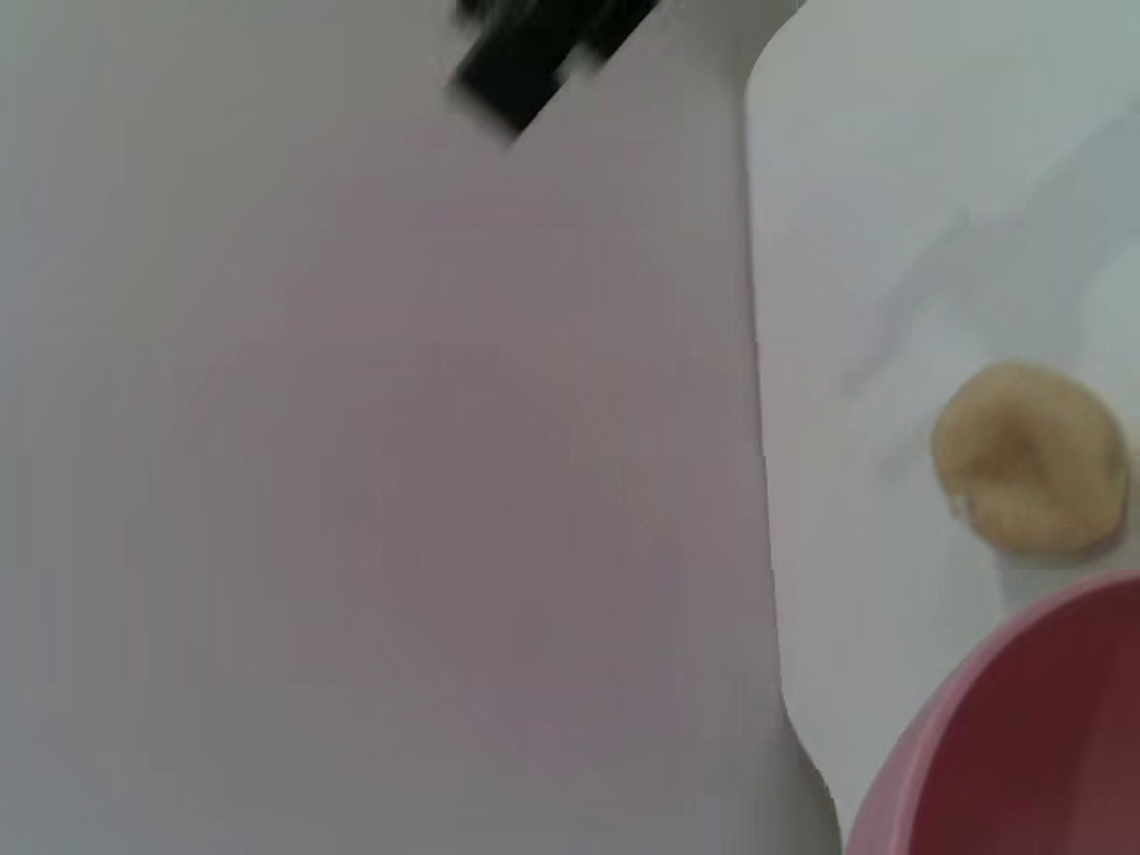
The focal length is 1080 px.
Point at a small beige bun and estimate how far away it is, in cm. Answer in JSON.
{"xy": [1034, 456], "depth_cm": 32.4}
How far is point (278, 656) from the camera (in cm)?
34.0
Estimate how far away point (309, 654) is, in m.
0.35
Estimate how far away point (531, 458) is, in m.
0.43
